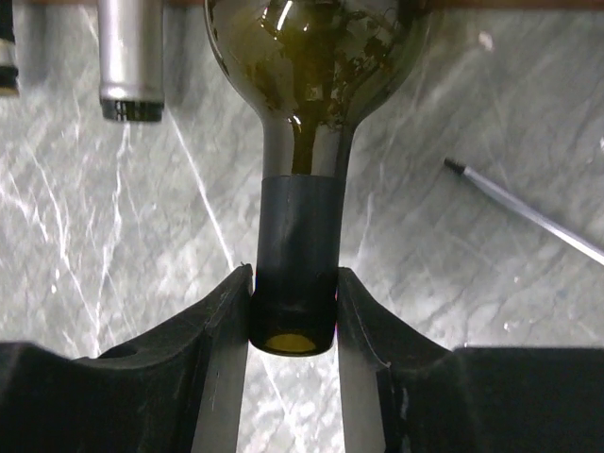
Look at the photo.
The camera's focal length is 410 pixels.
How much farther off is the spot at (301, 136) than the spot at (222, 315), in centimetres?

roughly 3.3 cm

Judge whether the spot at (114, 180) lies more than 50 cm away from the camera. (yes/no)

no

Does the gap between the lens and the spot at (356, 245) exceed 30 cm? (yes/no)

no

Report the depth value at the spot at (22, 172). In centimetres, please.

roughly 26.0 cm

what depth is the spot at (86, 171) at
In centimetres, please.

roughly 24.5 cm

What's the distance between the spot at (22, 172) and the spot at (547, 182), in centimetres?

roughly 29.6 cm

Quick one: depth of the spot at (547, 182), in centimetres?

roughly 17.3 cm

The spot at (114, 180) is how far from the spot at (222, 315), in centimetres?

roughly 17.4 cm

